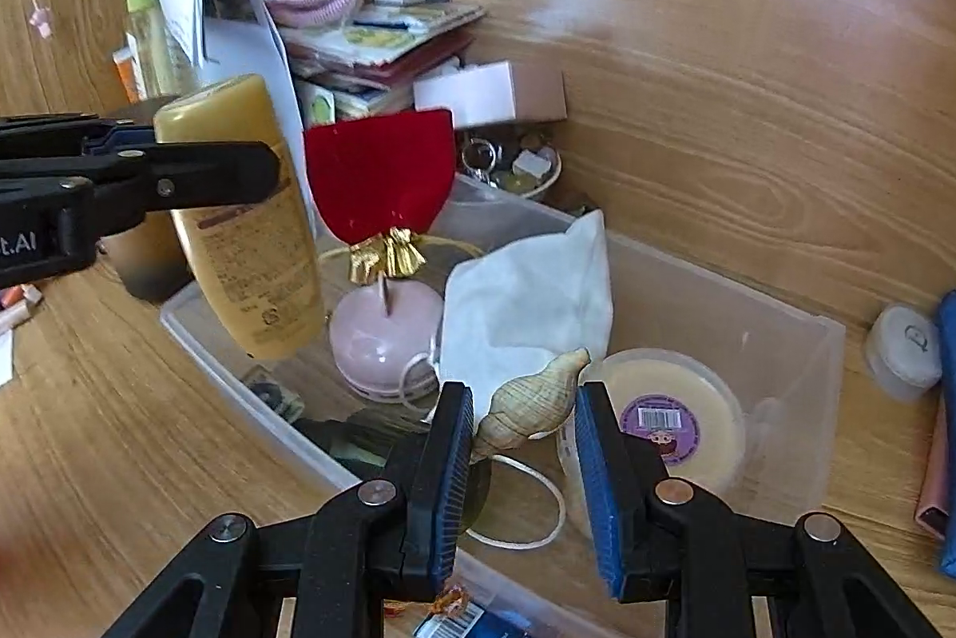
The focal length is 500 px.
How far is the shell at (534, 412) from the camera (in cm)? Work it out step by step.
True size ≈ 1.6 cm
Endpoints: (517, 378), (545, 435)
Size in the image = √((545 - 517)² + (435 - 378)²) = 64 px
Distance from the camera = focal length × true size / size in the image = 500 × 1.6 / 64 = 12.5 cm
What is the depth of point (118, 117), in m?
0.227
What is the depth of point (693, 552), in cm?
6.2
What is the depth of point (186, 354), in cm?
24.2
